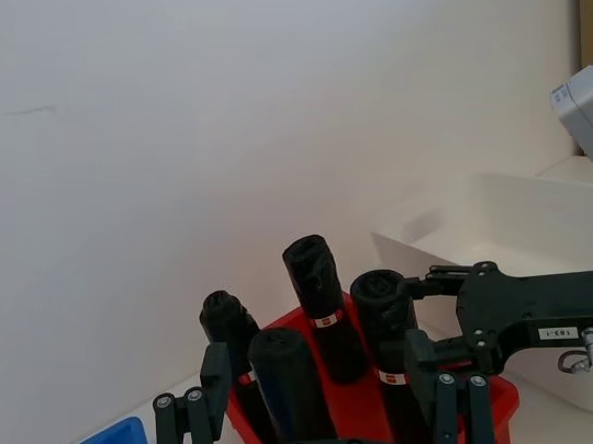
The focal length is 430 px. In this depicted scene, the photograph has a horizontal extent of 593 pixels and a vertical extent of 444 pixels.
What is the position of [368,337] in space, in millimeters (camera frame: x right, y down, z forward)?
(53, 85, 320)

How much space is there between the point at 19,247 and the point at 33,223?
27mm

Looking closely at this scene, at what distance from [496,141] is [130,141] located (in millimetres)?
580

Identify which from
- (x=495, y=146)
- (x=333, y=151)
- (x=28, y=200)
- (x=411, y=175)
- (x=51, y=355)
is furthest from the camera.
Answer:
(x=495, y=146)

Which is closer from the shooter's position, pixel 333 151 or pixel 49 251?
pixel 49 251

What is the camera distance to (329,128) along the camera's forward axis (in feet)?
1.861

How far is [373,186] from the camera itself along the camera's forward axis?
2.038 ft

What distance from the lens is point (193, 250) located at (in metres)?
0.514

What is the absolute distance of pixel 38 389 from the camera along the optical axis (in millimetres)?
463

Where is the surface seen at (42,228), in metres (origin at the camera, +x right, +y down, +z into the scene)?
(-0.256, 0.007, 0.435)

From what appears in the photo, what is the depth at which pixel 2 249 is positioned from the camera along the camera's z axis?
1.385 ft

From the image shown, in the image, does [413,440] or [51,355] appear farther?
[51,355]

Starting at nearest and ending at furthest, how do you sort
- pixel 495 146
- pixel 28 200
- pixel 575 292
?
pixel 575 292
pixel 28 200
pixel 495 146

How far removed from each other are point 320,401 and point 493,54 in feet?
2.038

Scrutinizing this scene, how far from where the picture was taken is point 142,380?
51.6 cm

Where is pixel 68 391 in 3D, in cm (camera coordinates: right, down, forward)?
(-25.0, 18.6, 47.8)

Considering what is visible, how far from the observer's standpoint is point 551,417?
0.359 metres

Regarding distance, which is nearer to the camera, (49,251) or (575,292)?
(575,292)

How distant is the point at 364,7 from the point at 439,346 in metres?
0.455

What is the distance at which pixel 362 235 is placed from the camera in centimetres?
62.9

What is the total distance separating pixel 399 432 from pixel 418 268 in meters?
0.167

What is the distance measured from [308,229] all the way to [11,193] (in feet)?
1.108

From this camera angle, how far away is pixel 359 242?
24.77 inches
